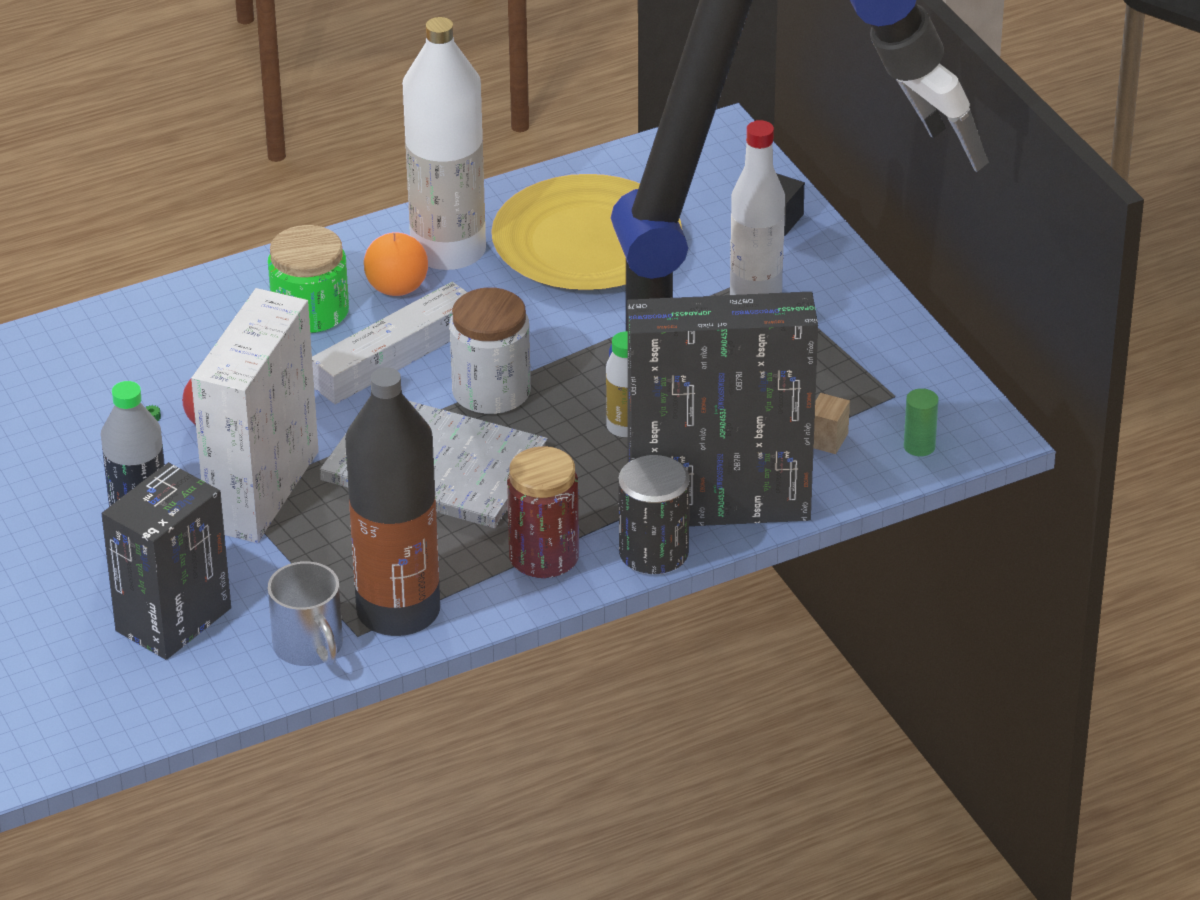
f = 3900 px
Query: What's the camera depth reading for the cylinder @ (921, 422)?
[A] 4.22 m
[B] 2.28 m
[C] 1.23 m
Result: A
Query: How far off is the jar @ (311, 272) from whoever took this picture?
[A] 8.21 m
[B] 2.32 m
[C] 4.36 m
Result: C
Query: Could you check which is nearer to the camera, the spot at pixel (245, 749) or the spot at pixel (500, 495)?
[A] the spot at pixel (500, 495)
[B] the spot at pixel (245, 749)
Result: A
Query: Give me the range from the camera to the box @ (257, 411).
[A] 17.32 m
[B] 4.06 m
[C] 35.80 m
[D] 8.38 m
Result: B
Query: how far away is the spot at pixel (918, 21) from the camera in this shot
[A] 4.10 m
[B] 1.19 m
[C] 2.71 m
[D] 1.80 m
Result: A
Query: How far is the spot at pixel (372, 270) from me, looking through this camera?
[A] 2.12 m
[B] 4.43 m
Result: B
